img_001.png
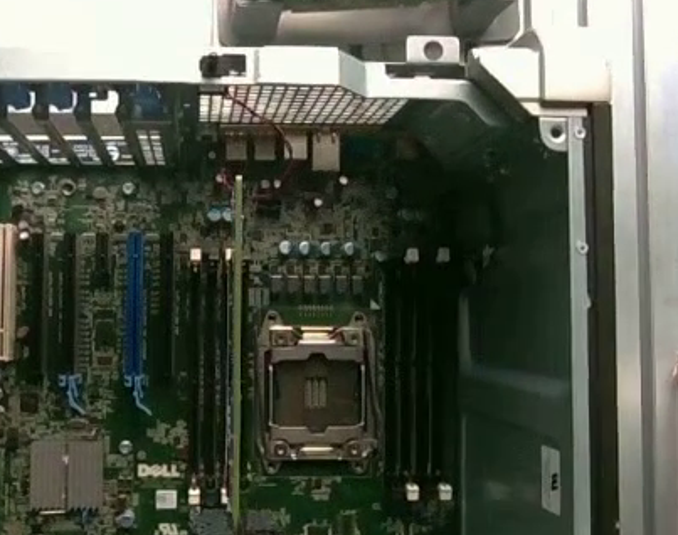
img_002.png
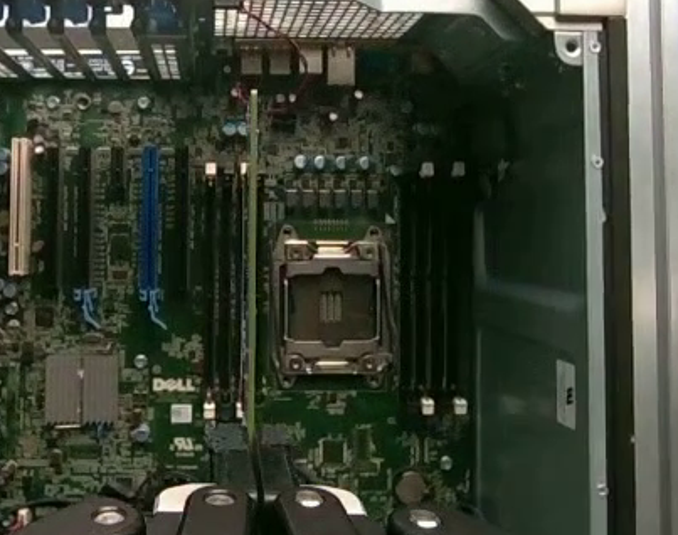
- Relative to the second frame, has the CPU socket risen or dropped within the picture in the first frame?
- dropped
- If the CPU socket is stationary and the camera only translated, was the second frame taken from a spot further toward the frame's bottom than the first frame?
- yes
